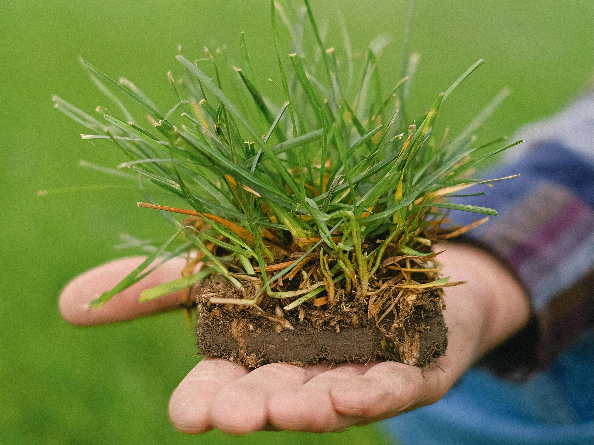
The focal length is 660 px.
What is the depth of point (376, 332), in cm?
22.5
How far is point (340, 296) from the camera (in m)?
0.223
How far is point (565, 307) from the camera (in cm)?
32.5
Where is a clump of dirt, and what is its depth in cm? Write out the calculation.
Pixel: (323, 327)
Opposite edges: (198, 327), (446, 328)
Size in pixels = sqrt((446 - 198)**2 + (328 - 327)**2) = 248 px
Physical size ~ 8.5 cm
Distance = focal length * physical size / size in pixels = 660 * 8.5 / 248 = 22.6 cm
